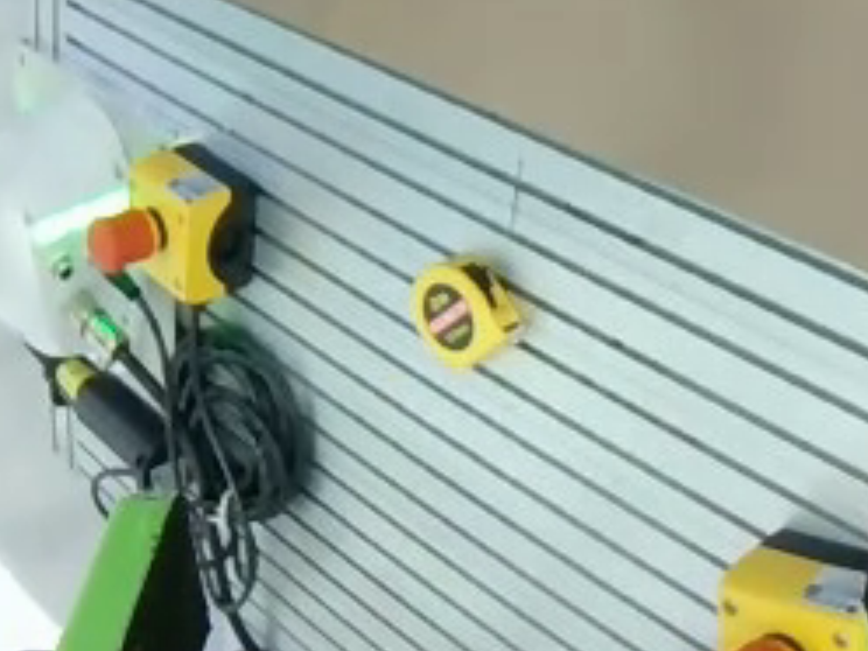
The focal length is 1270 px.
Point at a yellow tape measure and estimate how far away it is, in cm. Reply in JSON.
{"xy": [463, 306], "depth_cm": 68.4}
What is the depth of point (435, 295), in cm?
69.6
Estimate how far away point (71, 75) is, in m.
0.953
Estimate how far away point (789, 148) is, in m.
0.389
